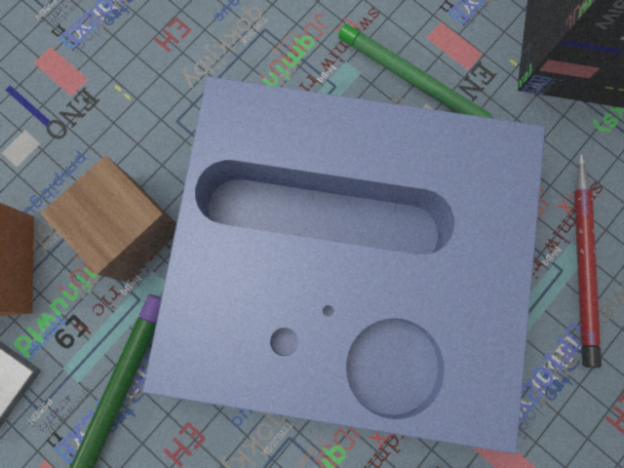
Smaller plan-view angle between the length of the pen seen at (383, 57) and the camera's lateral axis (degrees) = 35
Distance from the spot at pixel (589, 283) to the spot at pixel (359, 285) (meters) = 0.13
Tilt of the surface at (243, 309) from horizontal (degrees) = 0
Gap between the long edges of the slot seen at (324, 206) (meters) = 0.03
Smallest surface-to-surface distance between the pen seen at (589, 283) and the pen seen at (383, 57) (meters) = 0.04
